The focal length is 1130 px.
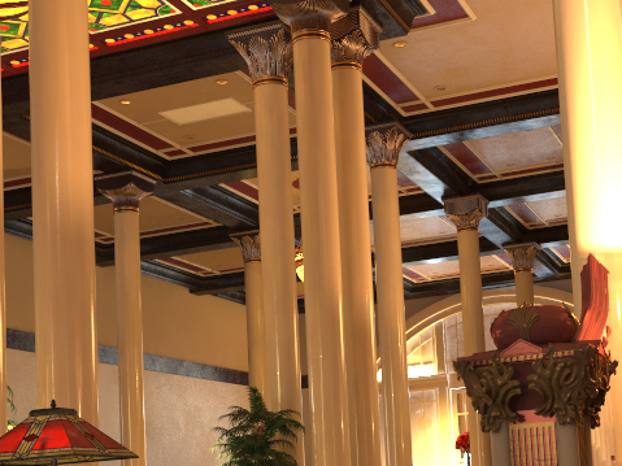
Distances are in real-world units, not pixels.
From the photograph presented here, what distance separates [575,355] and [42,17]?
4.61 metres

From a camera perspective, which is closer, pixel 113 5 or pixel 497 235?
pixel 113 5

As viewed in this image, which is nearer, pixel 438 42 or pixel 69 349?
pixel 69 349

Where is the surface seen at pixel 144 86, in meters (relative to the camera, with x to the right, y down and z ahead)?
(-1.90, -1.64, 13.48)

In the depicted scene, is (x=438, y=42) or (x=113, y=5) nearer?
(x=113, y=5)

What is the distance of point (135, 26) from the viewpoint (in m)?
12.6

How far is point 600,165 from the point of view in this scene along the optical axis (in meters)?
5.50

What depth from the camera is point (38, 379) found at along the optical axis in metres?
6.62

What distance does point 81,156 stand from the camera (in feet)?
22.7

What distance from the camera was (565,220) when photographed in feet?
72.2

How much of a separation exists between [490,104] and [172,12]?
16.1ft

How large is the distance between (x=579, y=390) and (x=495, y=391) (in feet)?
0.90

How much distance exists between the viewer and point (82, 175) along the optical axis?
6.90 metres

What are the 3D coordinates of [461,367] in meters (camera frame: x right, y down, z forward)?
(0.50, 0.44, 3.67)

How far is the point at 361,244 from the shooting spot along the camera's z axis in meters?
11.2

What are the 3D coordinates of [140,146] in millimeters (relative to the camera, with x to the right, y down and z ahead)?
(-2377, -1181, 16396)

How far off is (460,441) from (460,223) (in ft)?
23.0

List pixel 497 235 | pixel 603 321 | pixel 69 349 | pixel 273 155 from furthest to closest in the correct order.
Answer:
pixel 497 235 > pixel 273 155 > pixel 69 349 > pixel 603 321

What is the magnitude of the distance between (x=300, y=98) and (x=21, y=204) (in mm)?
8674

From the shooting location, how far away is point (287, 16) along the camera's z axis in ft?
36.4

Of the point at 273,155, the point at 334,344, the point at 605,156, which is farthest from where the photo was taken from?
the point at 273,155

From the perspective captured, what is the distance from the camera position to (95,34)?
12.7 m

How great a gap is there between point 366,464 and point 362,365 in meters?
0.96
